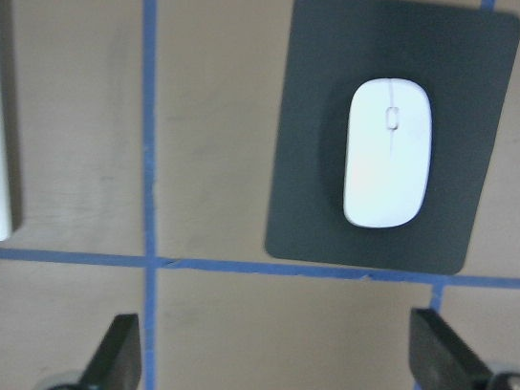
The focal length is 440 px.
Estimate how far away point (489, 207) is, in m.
0.35
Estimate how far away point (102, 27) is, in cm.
31.6
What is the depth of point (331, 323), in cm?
37.6
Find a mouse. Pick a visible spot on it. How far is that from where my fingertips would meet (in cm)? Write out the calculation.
Where the fingertips would meet: at (272, 323), depth ~ 16.0 cm
Mouse: at (388, 145), depth ~ 31.5 cm
Ahead = object depth - fingertip depth = 31.5 - 16.0 = 15.5 cm
Right of the fingertips ~ 9.3 cm
Down from the fingertips ~ -6.8 cm
Distance = sqrt(ahead**2 + right**2 + down**2) = sqrt(15.5**2 + 9.3**2 + (-6.8)**2) = 19.3 cm
